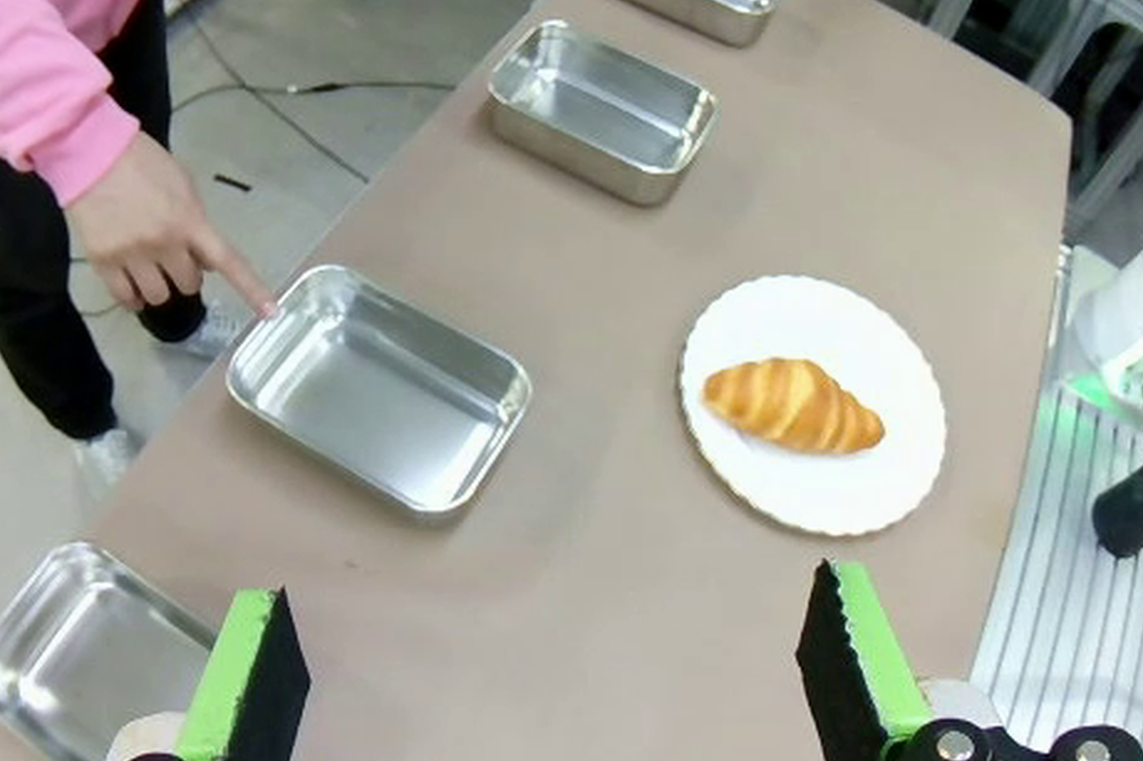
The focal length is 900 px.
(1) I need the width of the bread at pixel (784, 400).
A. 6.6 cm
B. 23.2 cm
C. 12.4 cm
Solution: A
